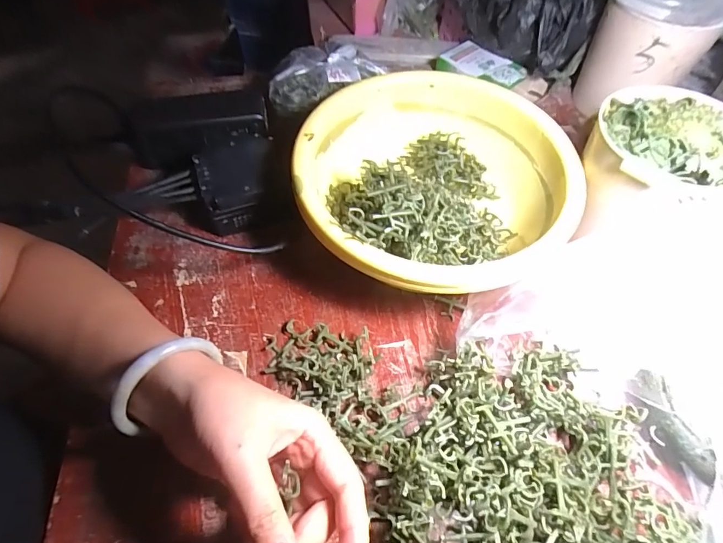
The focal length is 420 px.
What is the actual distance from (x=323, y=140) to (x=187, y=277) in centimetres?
17.3

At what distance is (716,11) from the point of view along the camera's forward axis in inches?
14.58

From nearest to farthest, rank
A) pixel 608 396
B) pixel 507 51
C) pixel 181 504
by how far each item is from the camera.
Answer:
pixel 181 504 < pixel 608 396 < pixel 507 51

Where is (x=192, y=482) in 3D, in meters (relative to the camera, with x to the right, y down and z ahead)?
(-0.115, 0.143, 0.286)

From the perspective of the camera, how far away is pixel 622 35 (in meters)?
0.43

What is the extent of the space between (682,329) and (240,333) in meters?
0.33

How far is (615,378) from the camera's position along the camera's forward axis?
12.33 inches

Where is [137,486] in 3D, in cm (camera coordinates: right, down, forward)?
(-15.2, 14.6, 28.5)

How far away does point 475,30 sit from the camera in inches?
21.76

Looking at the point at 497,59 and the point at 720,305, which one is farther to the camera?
the point at 497,59

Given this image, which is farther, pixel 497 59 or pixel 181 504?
pixel 497 59

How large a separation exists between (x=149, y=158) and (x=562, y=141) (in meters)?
0.40

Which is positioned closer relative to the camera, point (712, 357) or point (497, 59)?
point (712, 357)

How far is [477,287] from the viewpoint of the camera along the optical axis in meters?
0.29

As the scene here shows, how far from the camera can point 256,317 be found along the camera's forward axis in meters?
0.36

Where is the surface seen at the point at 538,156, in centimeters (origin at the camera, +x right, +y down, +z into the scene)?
(15.9, -10.4, 38.1)

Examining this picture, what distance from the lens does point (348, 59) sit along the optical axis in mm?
447

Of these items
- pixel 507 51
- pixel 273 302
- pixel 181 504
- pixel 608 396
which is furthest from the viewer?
pixel 507 51

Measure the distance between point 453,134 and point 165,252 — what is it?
0.982ft

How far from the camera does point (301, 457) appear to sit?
0.24 metres

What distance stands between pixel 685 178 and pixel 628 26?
229mm

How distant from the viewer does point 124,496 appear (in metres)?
0.28

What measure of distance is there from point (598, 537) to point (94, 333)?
33.7cm
